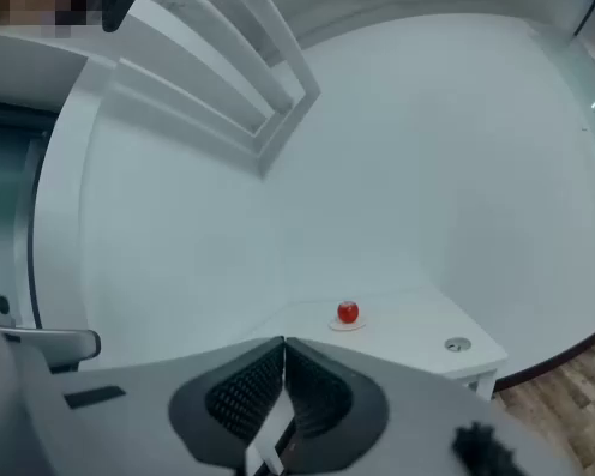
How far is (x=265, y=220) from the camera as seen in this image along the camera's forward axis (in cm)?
107.7

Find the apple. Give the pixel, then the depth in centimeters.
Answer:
(349, 312), 63.3 centimeters

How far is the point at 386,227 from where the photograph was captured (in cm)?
84.5

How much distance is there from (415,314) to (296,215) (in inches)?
29.84

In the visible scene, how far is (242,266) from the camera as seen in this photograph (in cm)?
81.2

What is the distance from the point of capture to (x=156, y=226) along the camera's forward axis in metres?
0.492

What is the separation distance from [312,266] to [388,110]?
0.962m

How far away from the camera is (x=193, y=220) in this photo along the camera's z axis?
62.9cm

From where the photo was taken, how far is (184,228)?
584 millimetres

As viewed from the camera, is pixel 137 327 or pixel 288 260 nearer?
pixel 137 327

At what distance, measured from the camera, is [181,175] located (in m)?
0.613

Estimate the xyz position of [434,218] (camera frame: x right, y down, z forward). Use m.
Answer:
(0.649, -0.094, 0.752)

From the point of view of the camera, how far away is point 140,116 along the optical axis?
464 mm

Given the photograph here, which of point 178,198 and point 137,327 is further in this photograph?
point 178,198

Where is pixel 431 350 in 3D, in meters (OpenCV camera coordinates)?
(0.346, 0.282, 0.360)

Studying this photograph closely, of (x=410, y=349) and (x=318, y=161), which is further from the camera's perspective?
(x=318, y=161)

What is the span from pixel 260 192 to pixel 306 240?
417 mm

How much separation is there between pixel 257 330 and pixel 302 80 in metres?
1.367
